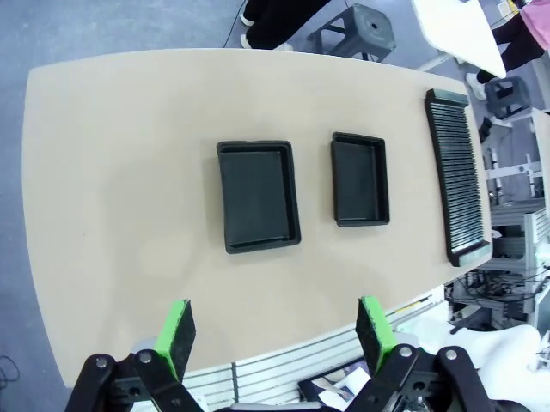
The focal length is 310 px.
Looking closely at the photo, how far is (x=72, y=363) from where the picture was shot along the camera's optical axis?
0.415 m

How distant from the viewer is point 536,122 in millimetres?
1152

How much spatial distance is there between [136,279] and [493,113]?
11.066 ft

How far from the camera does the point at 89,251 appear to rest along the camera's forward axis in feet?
1.461

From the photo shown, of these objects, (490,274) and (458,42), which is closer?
(458,42)

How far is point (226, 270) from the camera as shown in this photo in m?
0.532

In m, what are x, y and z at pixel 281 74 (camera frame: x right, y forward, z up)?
(0.012, 0.588, 0.276)

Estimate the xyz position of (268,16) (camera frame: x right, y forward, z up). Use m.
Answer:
(-0.030, 1.167, 0.843)

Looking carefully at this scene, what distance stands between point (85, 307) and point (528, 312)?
2.005 metres

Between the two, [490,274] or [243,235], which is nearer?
[243,235]

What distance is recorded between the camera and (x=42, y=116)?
415 mm

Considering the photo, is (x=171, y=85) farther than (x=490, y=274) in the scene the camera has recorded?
No

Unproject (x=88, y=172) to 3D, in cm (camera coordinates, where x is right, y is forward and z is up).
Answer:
(-31.2, 44.9, 6.2)

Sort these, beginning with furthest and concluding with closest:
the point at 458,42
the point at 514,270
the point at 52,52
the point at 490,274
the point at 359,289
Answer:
the point at 490,274, the point at 514,270, the point at 52,52, the point at 458,42, the point at 359,289

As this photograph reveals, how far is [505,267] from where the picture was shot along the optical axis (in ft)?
4.826

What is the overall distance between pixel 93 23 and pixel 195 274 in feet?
4.849

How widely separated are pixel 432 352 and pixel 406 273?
30.8cm

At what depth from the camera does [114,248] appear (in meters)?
0.462

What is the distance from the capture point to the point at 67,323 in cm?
42.0

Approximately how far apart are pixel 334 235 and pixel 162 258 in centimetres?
33.4

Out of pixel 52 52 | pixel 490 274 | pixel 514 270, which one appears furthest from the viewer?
pixel 490 274

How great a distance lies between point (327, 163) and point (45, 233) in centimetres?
54.8

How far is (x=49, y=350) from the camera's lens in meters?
1.049
